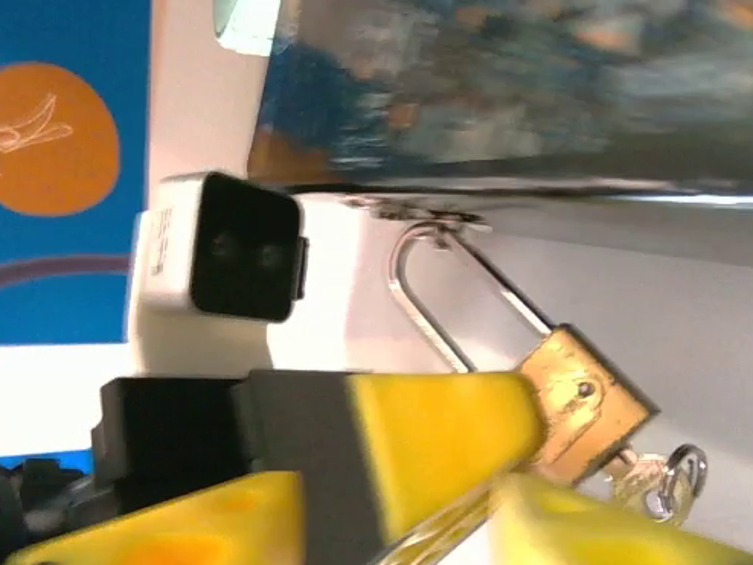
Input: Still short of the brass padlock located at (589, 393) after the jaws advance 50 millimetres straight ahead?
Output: No.
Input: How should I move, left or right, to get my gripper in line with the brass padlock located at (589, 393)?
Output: Right.
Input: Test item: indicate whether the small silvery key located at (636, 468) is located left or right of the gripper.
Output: Right.
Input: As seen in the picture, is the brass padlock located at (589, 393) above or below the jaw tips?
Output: Above.
